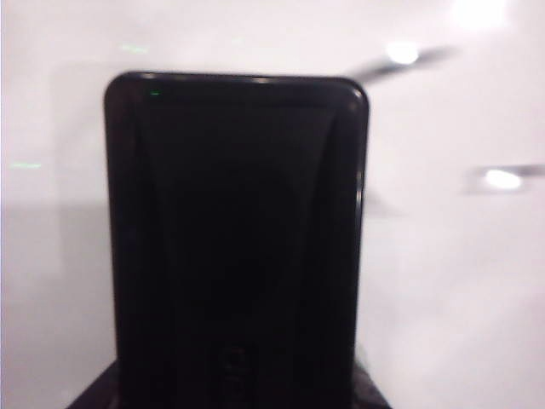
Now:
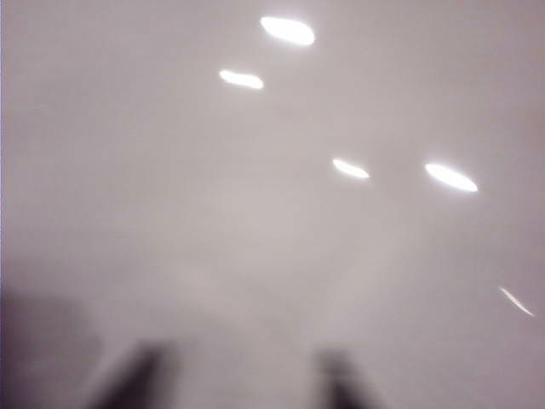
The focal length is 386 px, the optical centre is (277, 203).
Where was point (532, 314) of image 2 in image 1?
out of view
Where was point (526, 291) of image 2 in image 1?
out of view
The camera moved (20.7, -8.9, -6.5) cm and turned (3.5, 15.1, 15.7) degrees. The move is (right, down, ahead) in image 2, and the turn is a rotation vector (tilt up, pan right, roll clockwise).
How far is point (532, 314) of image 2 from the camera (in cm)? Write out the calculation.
Same point in image 1: out of view, so can't triangulate
Depth by eye ≈ 27.3 cm
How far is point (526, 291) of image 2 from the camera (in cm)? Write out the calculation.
Same point in image 1: out of view, so can't triangulate
Depth by eye ≈ 26.9 cm
